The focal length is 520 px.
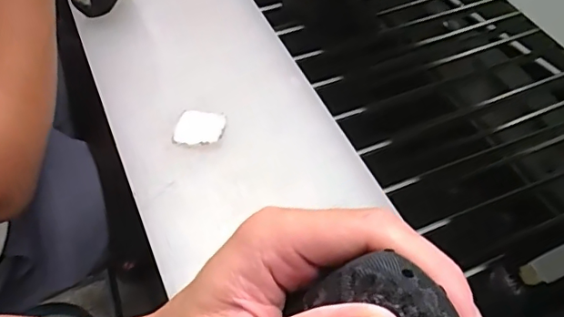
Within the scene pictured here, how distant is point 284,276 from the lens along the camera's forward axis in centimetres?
20.5

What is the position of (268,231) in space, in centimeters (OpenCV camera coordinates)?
(-0.5, 2.9, 20.7)

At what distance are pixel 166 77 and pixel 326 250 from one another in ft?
1.580

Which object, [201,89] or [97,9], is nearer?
[201,89]

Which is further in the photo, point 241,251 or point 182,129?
point 182,129

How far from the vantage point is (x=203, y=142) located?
57.8 cm

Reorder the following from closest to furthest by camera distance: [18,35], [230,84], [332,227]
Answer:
[332,227], [18,35], [230,84]

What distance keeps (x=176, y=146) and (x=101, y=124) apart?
349mm

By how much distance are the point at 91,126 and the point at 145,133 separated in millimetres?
321

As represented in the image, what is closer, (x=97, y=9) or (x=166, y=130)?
(x=166, y=130)

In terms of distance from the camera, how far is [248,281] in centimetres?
20.5

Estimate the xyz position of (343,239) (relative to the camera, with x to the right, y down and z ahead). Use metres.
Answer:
(0.023, 0.030, 0.197)

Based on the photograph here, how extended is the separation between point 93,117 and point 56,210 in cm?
18.0

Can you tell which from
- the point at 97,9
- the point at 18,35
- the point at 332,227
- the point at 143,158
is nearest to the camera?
the point at 332,227

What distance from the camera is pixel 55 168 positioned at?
2.415ft

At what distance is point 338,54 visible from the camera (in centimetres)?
76.9

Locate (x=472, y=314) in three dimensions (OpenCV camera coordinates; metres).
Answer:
(0.064, 0.052, 0.176)

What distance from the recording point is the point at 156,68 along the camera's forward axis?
2.109ft

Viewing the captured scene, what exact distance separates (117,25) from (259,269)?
580mm

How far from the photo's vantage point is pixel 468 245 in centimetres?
60.6

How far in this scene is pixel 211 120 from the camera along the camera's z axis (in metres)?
0.596

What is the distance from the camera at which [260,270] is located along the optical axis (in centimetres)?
20.4

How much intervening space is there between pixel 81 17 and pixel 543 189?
0.627 metres
